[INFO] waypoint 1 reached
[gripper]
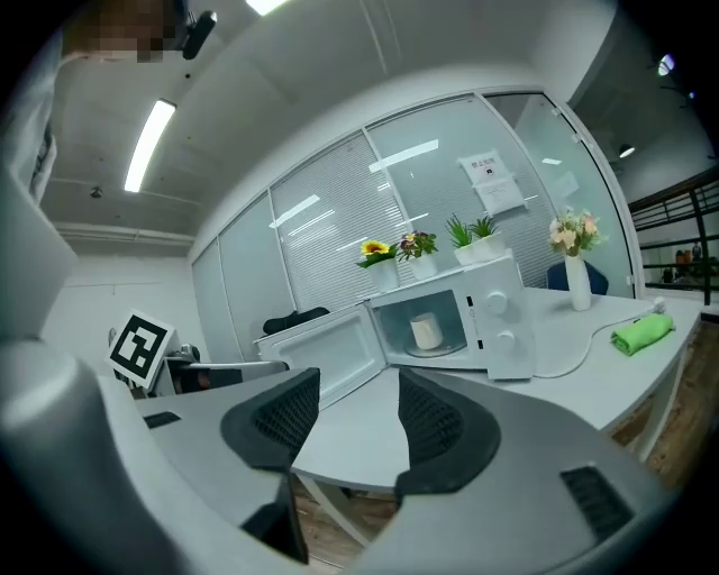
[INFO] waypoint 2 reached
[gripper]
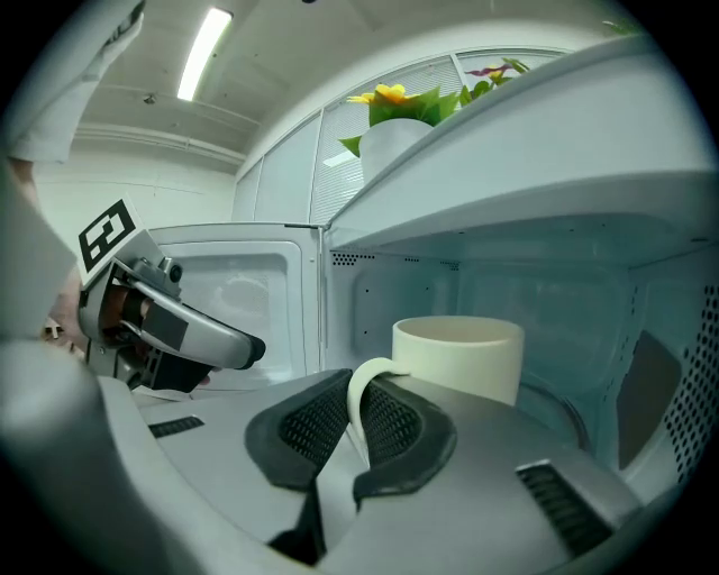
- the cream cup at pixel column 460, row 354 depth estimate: 0.075 m
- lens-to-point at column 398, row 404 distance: 0.067 m
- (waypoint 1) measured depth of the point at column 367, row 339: 0.534 m
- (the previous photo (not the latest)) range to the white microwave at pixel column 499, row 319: 0.254 m
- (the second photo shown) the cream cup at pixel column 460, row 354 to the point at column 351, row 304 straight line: 0.165 m
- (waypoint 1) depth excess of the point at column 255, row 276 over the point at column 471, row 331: 1.275 m
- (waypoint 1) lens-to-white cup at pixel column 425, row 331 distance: 0.464 m
